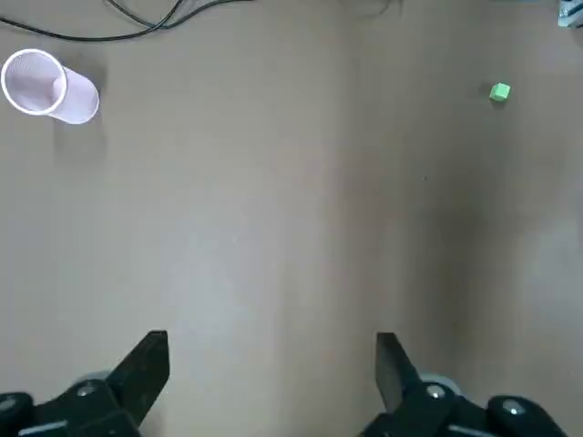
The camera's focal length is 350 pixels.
<question>Estimate the camera's range to the surface at column 187, row 42. Reply in plain English.</question>
<answer>I'd say 59.9cm.</answer>
<question>How far away does the surface at column 565, row 198 sit from the point where this was shot? Reply in plain English.</question>
<answer>The camera is 61.5cm from the surface at column 565, row 198.</answer>
<question>The surface at column 257, row 54 is how far from the camera? Reply in plain English.</question>
<answer>Roughly 60.1cm.</answer>
<question>Estimate the camera's range to the surface at column 330, row 398. Reply in plain English.</question>
<answer>I'd say 65.0cm.</answer>
<question>distance from camera to the surface at column 162, row 127? Reply in plain English.</question>
<answer>Maybe 61.0cm.</answer>
